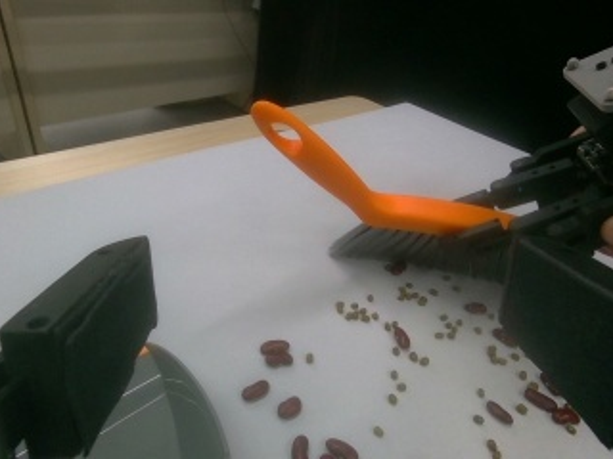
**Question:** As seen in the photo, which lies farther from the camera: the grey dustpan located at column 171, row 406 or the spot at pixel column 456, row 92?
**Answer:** the spot at pixel column 456, row 92

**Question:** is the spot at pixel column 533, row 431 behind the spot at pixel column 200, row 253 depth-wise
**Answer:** no

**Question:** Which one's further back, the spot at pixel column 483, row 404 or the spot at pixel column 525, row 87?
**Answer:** the spot at pixel column 525, row 87

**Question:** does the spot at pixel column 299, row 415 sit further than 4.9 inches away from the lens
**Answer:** yes

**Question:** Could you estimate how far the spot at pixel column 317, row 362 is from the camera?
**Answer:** around 9.7 inches

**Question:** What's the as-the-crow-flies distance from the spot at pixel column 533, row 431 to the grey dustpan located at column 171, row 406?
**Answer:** around 7.7 inches

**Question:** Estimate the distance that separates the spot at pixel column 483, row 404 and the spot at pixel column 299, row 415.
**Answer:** around 4.3 inches

